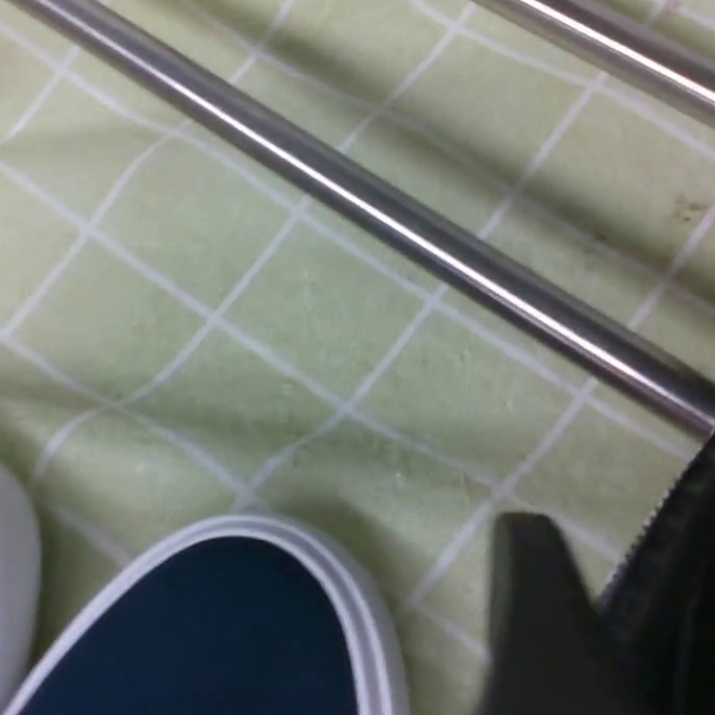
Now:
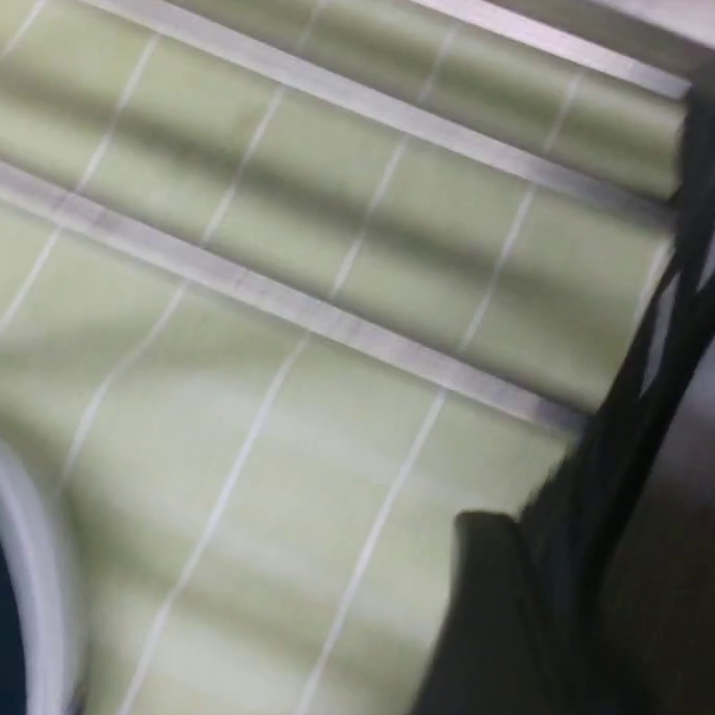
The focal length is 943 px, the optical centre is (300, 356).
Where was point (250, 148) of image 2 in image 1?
[685, 250]
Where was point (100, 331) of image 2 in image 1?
[473, 439]
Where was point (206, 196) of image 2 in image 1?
[622, 295]
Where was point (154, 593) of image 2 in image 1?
out of view
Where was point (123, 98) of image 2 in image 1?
[535, 162]
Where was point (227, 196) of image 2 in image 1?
[650, 300]
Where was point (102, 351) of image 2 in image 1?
[473, 464]
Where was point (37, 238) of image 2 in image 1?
[407, 307]
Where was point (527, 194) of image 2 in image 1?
out of view
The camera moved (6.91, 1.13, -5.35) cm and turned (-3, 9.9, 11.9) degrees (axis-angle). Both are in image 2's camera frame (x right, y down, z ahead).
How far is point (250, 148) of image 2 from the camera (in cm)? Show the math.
Match in image 1: (685, 250)
Lens distortion: small
Without the rotation = (685, 250) rotated by (3, -9.9, -11.9) degrees = (476, 149)
Shift in x = 476 − 250 = 226 px
Pixels from centre = 476 − 300 = 176 px
Depth = (focal length × move right − pixels from centre × move ahead) / shift = (943 × 6.91 − 176 × (-5.35)) / 226 = (6516.13 − (-941.6)) / 226 = 7457.73 / 226 = 33.0 cm
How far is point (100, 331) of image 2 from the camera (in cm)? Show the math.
Match in image 1: (473, 439)
Lens distortion: small
Without the rotation = (473, 439) rotated by (3, -9.9, -11.9) degrees = (317, 369)
Shift in x = 317 − 100 = 217 px
Pixels from centre = 317 − 300 = 17 px
Depth = (focal length × move right − pixels from centre × move ahead) / shift = (943 × 6.91 − 17 × (-5.35)) / 217 = (6516.13 − (-90.95)) / 217 = 6607.08 / 217 = 30.4 cm
